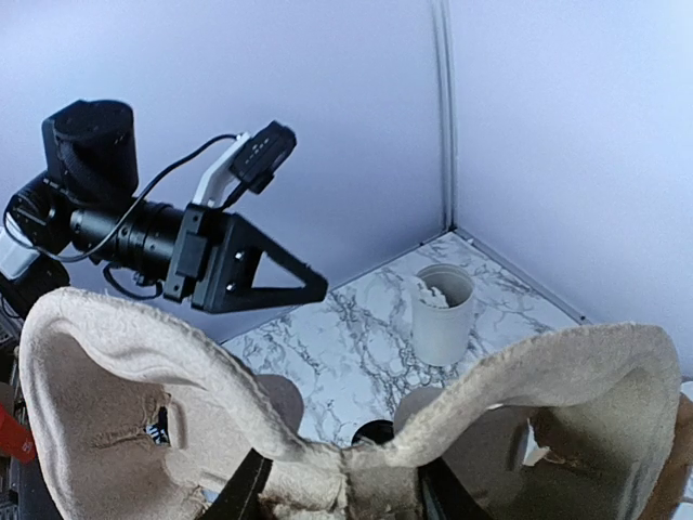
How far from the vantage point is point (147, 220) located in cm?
24.9

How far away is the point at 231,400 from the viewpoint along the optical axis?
2.43 inches

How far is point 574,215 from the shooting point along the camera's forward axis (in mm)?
603

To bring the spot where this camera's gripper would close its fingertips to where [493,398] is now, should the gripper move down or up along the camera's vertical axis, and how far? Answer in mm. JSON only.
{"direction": "up", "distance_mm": 26}

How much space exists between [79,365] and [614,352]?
140mm

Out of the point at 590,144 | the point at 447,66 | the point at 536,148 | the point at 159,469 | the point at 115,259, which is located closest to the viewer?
the point at 159,469

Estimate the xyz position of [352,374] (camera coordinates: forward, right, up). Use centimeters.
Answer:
(65.7, 2.6, -21.2)

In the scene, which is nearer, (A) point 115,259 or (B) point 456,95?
(A) point 115,259

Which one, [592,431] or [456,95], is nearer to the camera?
[592,431]

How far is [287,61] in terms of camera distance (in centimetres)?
59.3

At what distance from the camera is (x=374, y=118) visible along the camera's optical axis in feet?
2.406

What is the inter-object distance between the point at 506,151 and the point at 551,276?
0.930 ft

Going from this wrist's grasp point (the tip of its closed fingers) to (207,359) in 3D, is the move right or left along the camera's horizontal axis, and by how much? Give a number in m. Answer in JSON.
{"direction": "left", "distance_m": 0.025}

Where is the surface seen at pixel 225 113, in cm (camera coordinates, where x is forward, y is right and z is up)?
(59.0, -19.2, 24.6)

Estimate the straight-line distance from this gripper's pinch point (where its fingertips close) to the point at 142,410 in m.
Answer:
0.071

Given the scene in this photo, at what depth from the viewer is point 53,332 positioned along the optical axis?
78mm

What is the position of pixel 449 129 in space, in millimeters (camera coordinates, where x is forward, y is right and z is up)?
(817, 263, 299)

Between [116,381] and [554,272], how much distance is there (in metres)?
0.797

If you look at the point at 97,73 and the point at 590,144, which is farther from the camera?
the point at 590,144

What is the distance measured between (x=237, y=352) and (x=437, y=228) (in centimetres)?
60.3

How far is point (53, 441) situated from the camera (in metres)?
0.087

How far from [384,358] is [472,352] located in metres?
0.163

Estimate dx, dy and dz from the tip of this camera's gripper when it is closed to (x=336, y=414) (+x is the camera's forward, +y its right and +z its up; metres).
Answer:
(0.503, -0.004, -0.214)

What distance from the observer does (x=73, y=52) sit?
16.20 inches

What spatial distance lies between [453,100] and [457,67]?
0.081m

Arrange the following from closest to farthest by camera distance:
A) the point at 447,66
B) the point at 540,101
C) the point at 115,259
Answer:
the point at 115,259 → the point at 540,101 → the point at 447,66

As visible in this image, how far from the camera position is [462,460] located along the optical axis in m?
0.094
